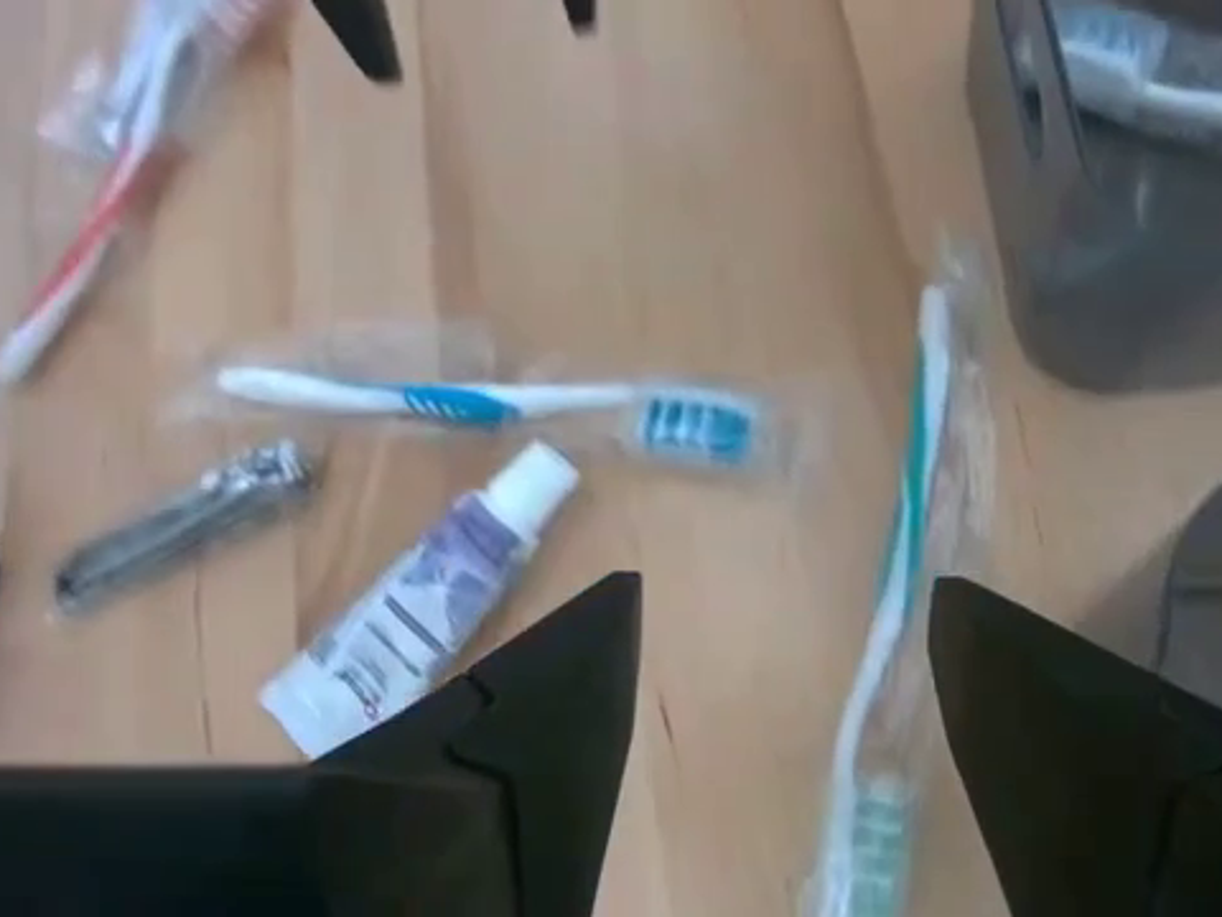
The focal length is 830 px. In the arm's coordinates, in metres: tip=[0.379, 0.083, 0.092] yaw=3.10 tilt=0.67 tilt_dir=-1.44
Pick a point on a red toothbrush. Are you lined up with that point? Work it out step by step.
Red toothbrush: pixel (108, 192)
Where the gripper would land if lowered straight down: (823, 661)
Error right in the picture ≈ -0.226 m
Error up in the picture ≈ 0.150 m
Picture right, in the arm's axes = (cos(yaw), sin(yaw)) = (cos(3.10), sin(3.10)) = (-0.999, 0.042)
Picture up, in the arm's axes = (-sin(yaw), cos(yaw)) = (-0.042, -0.999)
Move = error right × picture right + error up × picture up = -0.226 × (-0.999, 0.042) + 0.150 × (-0.042, -0.999) = (0.219, -0.159) m
Goal = tip + move = (0.379, 0.083) + (0.219, -0.159) = (0.598, -0.076) m
Distance to move = √(0.219² + (-0.159)²) = 0.271 m
Lined up (within 0.02 m)? 0.271 ≥ 0.02, so no
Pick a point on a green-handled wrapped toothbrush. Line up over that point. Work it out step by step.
Green-handled wrapped toothbrush: pixel (894, 612)
Where the gripper would land if lowered straight down: (823, 661)
Error right in the picture ≈ 0.018 m
Error up in the picture ≈ 0.011 m
Picture right, in the arm's axes = (cos(yaw), sin(yaw)) = (cos(3.10), sin(3.10)) = (-0.999, 0.042)
Picture up, in the arm's axes = (-sin(yaw), cos(yaw)) = (-0.042, -0.999)
Move = error right × picture right + error up × picture up = 0.018 × (-0.999, 0.042) + 0.011 × (-0.042, -0.999) = (-0.018, -0.010) m
Goal = tip + move = (0.379, 0.083) + (-0.018, -0.010) = (0.361, 0.073) m
Distance to move = √((-0.018)² + (-0.010)²) = 0.021 m
Lined up before the move (within 0.02 m)? 0.021 ≥ 0.02, so no
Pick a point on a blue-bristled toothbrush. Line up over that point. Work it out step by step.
Blue-bristled toothbrush: pixel (477, 403)
Where the gripper would land if lowered straight down: (823, 661)
Error right in the picture ≈ -0.091 m
Error up in the picture ≈ 0.068 m
Picture right, in the arm's axes = (cos(yaw), sin(yaw)) = (cos(3.10), sin(3.10)) = (-0.999, 0.042)
Picture up, in the arm's axes = (-sin(yaw), cos(yaw)) = (-0.042, -0.999)
Move = error right × picture right + error up × picture up = -0.091 × (-0.999, 0.042) + 0.068 × (-0.042, -0.999) = (0.088, -0.072) m
Goal = tip + move = (0.379, 0.083) + (0.088, -0.072) = (0.467, 0.011) m
Distance to move = √(0.088² + (-0.072)²) = 0.114 m
Lined up before the move (within 0.02 m)? 0.114 ≥ 0.02, so no
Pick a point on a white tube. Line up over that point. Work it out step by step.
White tube: pixel (413, 612)
Where the gripper would land if lowered straight down: (823, 661)
Error right in the picture ≈ -0.101 m
Error up in the picture ≈ 0.012 m
Picture right, in the arm's axes = (cos(yaw), sin(yaw)) = (cos(3.10), sin(3.10)) = (-0.999, 0.042)
Picture up, in the arm's axes = (-sin(yaw), cos(yaw)) = (-0.042, -0.999)
Move = error right × picture right + error up × picture up = -0.101 × (-0.999, 0.042) + 0.012 × (-0.042, -0.999) = (0.100, -0.016) m
Goal = tip + move = (0.379, 0.083) + (0.100, -0.016) = (0.479, 0.067) m
Distance to move = √(0.100² + (-0.016)²) = 0.101 m
Lined up before the move (within 0.02 m)? 0.101 ≥ 0.02, so no
